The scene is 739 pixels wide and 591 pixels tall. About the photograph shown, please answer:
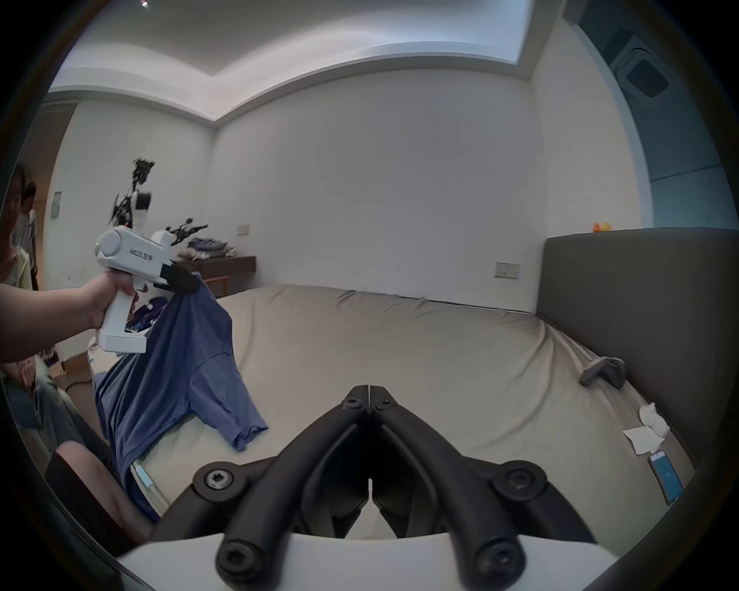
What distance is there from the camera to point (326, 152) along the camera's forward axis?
1.402 m

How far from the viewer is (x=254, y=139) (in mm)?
1556

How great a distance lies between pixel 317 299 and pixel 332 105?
1.558 m

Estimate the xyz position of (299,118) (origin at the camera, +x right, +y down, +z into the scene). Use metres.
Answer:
(-0.600, -1.518, 1.400)

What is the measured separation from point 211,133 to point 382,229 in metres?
2.493

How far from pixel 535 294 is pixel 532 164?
88.5 centimetres

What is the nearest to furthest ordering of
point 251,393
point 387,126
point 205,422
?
point 205,422 < point 251,393 < point 387,126

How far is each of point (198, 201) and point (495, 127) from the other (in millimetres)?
2914

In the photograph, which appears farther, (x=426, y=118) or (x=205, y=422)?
(x=426, y=118)

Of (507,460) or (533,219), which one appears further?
(533,219)

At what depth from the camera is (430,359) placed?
0.619 m

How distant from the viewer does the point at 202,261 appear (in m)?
1.287

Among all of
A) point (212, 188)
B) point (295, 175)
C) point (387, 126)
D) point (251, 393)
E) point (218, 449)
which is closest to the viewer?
point (218, 449)

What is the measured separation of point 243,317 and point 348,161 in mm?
1242

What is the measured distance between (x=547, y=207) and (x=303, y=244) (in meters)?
1.773

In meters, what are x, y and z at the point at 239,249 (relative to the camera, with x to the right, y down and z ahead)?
(-1.236, -0.444, 1.810)

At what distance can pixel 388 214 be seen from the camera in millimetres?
1377

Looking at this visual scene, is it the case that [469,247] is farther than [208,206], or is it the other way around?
[208,206]

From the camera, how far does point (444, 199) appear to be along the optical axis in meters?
1.254

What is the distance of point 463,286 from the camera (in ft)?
4.351

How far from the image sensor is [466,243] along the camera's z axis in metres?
1.269

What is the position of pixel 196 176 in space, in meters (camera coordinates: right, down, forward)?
(-1.959, -1.350, 1.715)

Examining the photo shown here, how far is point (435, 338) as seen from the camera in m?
0.782
